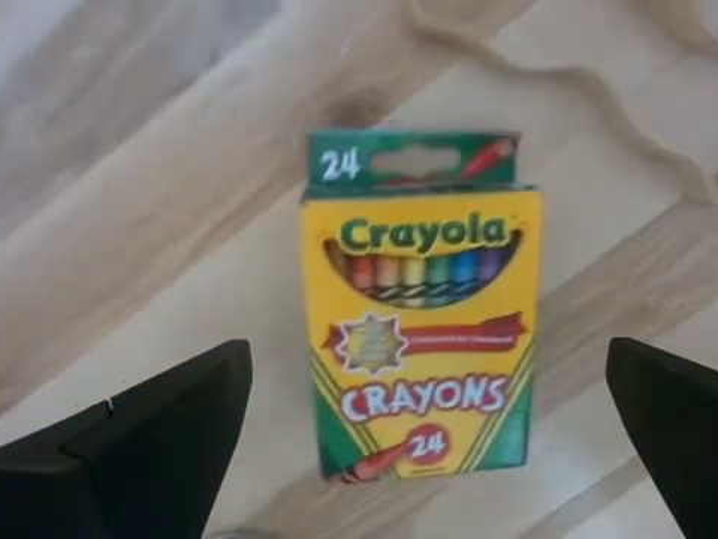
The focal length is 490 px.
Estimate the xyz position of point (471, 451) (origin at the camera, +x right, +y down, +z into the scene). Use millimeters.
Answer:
(37, 60, 157)

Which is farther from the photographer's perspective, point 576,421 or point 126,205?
point 576,421

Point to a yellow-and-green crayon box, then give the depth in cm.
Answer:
(421, 306), 14.3 cm

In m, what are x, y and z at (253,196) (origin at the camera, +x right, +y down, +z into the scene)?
(-0.035, -0.024, 0.164)

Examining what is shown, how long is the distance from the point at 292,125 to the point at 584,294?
0.404 ft

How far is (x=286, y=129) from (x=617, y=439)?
18.4 cm

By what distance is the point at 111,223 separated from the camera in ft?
0.541

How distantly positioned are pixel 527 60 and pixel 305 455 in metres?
0.166

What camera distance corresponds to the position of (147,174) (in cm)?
16.1

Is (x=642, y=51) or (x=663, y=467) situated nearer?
(x=663, y=467)

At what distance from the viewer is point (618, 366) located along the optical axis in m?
0.100

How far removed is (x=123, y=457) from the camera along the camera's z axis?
65 millimetres

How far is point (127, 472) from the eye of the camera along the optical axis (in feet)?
0.217

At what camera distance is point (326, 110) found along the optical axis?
0.158m

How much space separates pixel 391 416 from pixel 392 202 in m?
0.067

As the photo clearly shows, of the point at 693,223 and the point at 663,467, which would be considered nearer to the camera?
the point at 663,467

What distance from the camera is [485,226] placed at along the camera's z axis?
5.39 inches

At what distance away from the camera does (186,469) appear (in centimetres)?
8.1
